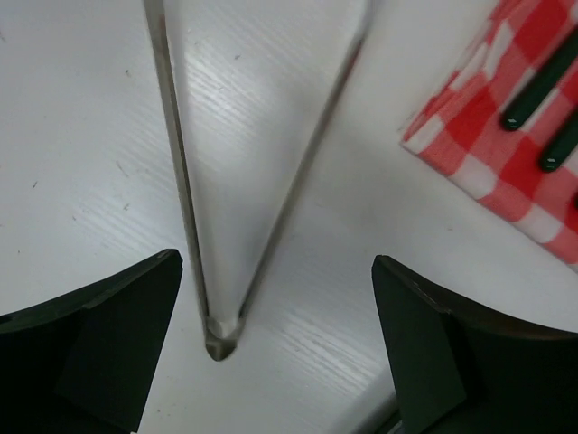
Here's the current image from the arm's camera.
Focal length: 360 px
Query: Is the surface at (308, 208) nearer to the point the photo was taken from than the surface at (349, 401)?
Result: Yes
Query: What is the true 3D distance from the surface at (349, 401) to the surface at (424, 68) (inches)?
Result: 9.4 inches
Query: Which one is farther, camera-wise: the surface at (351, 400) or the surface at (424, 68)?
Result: The surface at (351, 400)
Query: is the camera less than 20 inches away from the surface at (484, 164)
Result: Yes
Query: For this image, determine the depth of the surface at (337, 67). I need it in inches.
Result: 8.3 inches
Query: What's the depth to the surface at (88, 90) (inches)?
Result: 8.2 inches
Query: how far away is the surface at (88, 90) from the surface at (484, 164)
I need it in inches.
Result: 9.6 inches
